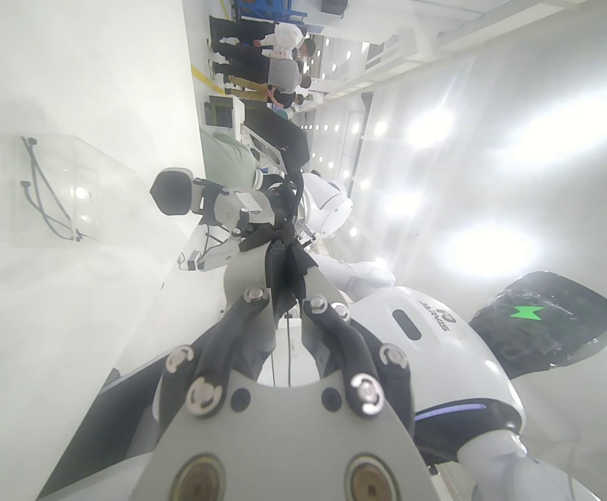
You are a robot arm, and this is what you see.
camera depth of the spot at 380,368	7cm.
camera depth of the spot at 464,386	33cm.
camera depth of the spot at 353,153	596cm.
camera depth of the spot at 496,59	332cm.
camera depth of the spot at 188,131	57cm.
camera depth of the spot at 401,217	466cm.
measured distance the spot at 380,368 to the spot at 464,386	40cm.
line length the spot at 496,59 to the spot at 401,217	276cm.
